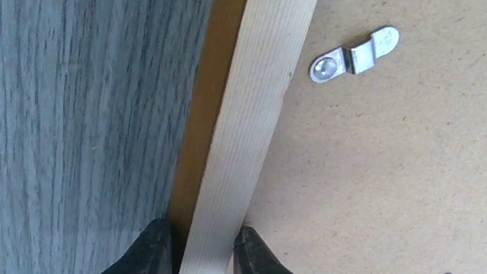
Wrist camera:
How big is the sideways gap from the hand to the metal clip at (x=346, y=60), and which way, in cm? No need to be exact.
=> 4 right
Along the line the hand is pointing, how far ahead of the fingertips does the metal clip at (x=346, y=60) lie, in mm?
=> 18
